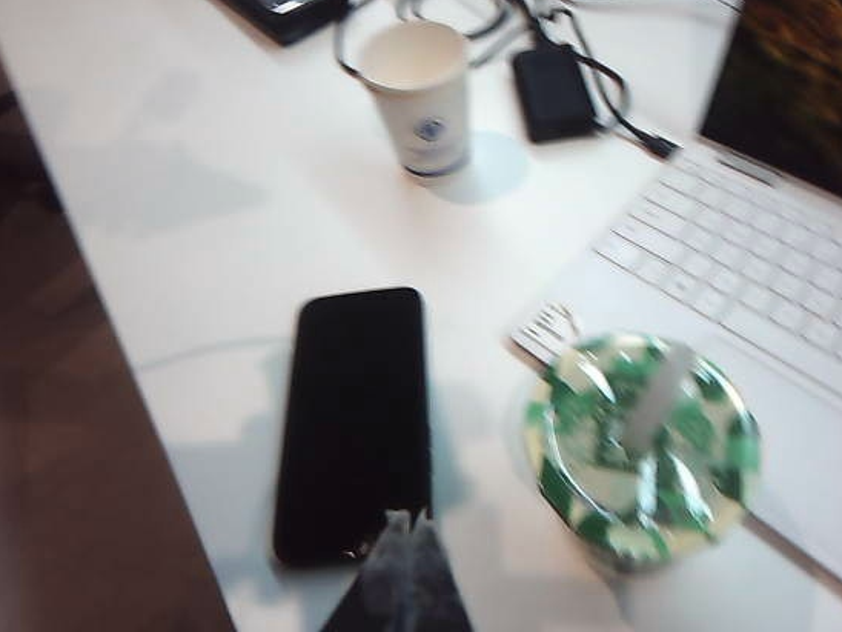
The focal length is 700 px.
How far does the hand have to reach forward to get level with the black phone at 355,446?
About 20.6cm.
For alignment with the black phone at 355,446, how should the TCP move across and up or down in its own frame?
Left 5.8cm, then down 20.2cm.
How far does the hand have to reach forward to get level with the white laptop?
About 31.0cm.
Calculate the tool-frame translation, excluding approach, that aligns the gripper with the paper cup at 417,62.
Left 3.7cm, then down 5.3cm.
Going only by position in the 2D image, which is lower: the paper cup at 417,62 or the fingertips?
The fingertips.
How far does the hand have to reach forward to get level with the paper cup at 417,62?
About 41.8cm.
